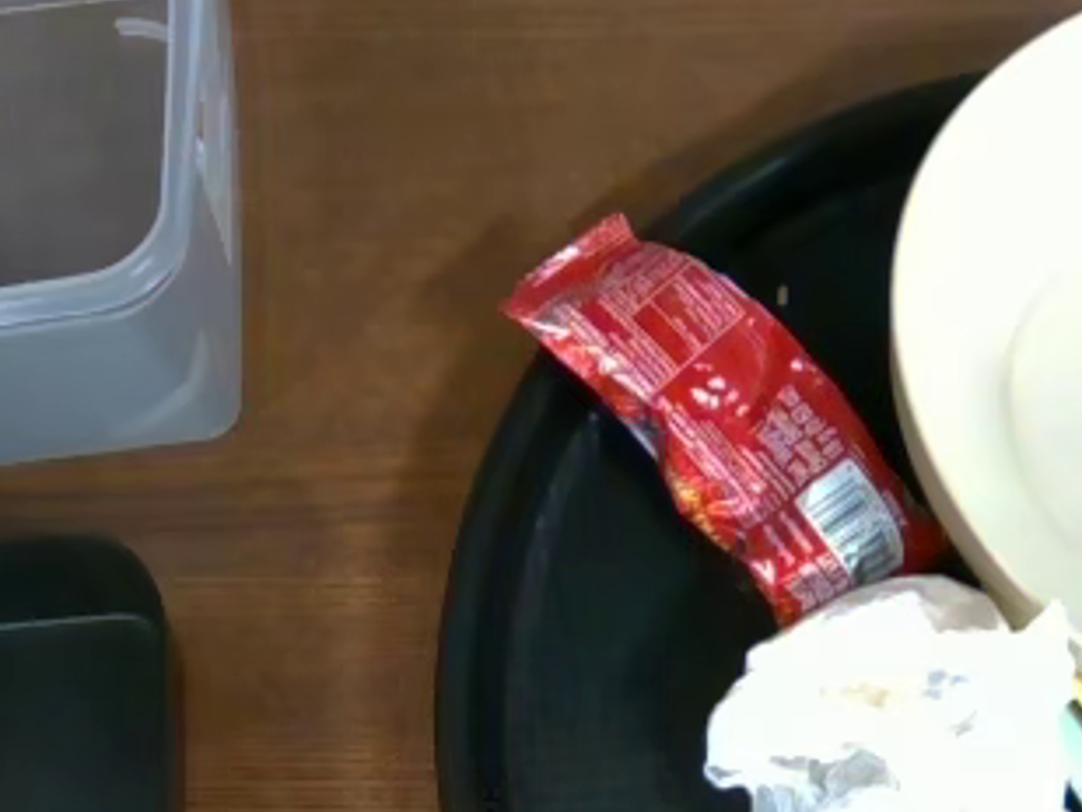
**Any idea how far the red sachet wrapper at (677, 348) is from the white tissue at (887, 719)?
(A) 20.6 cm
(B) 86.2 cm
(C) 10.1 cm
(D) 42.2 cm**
C

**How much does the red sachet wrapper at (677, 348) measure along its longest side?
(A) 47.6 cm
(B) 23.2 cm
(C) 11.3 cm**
C

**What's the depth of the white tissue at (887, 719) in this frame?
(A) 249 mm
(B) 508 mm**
A

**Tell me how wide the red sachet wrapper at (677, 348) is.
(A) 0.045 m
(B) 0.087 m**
A

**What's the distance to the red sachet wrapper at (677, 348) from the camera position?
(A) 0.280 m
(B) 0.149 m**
A

